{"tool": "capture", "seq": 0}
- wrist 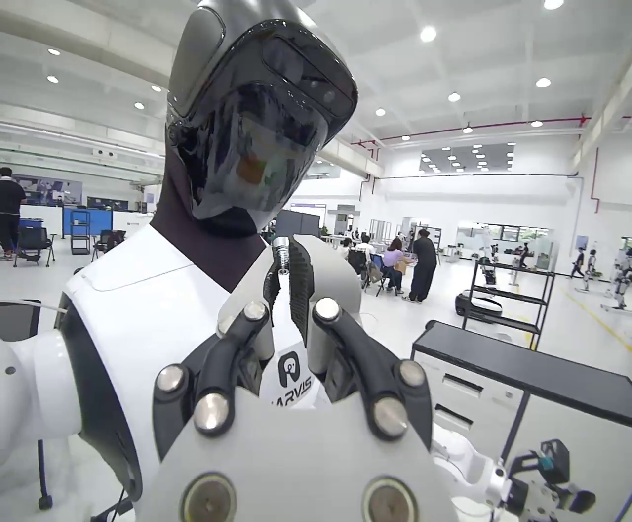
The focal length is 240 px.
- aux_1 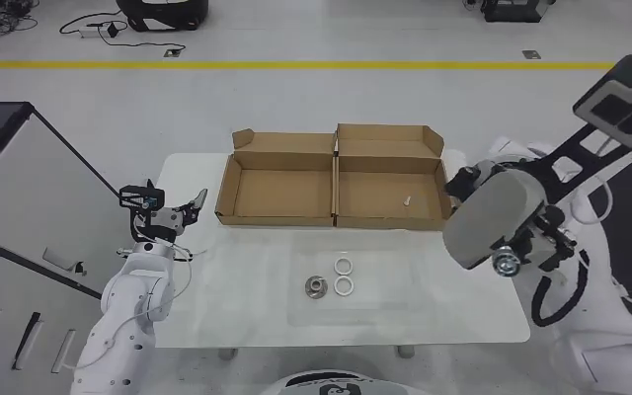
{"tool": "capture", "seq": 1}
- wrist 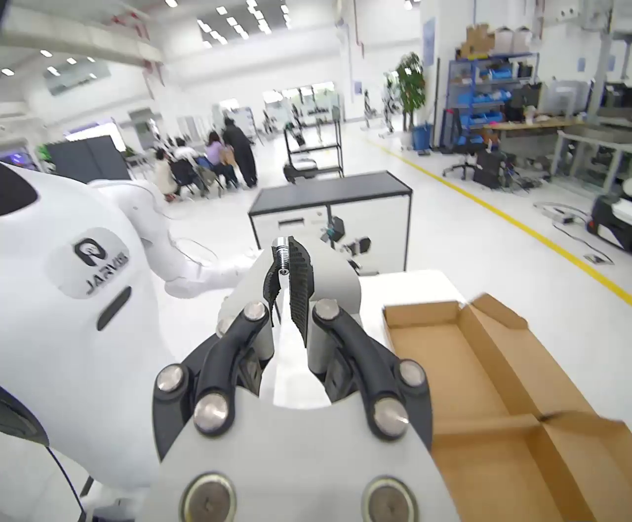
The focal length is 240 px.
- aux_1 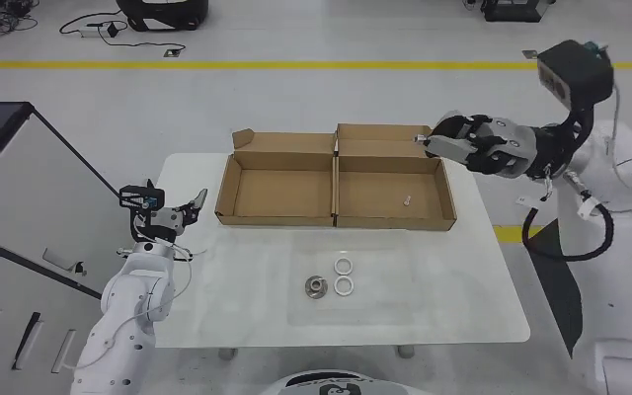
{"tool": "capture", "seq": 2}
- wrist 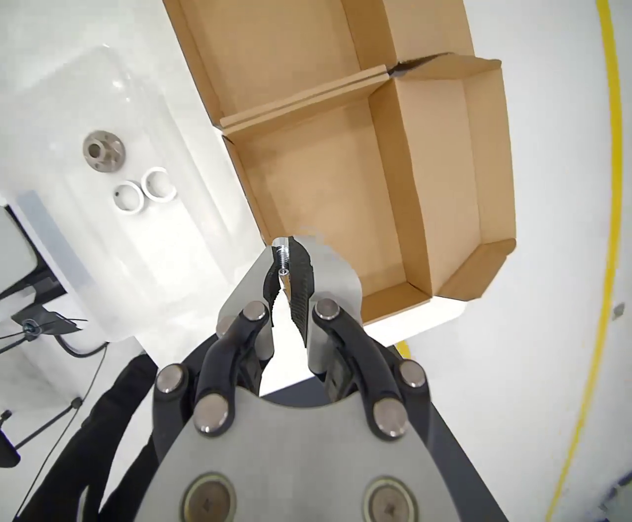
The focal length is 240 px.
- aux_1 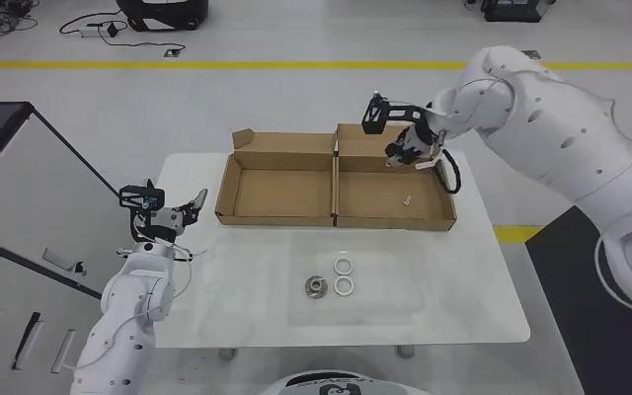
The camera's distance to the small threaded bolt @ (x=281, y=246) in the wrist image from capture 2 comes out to 13 centimetres.
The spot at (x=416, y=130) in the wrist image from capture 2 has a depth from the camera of 30 centimetres.
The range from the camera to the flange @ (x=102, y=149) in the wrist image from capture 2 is 30 centimetres.
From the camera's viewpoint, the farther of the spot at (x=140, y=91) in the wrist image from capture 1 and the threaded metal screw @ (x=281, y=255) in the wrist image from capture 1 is the spot at (x=140, y=91) in the wrist image from capture 1.
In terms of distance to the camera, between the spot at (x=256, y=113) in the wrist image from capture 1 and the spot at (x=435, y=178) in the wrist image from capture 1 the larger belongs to the spot at (x=256, y=113) in the wrist image from capture 1.
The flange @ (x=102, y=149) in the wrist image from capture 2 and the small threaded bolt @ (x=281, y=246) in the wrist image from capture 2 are 33 centimetres apart.
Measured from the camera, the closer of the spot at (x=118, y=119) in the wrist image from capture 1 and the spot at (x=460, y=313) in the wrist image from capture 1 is the spot at (x=460, y=313) in the wrist image from capture 1.
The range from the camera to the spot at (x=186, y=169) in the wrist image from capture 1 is 443 centimetres.
